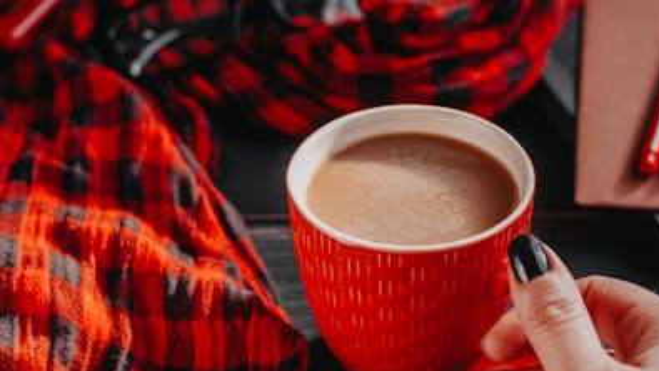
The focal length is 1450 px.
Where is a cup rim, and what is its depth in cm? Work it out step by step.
Location: (416, 248)
Endpoints: (286, 181), (533, 181)
Span in the image = 533 - 286 = 247 px
Physical span ≈ 9.0 cm
Depth = focal length · physical span / span in the image = 1450 · 9.0 / 247 = 52.8 cm
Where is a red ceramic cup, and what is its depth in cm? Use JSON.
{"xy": [404, 286], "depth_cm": 51.3}
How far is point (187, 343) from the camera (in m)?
0.577
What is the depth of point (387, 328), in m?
0.531
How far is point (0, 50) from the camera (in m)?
0.708
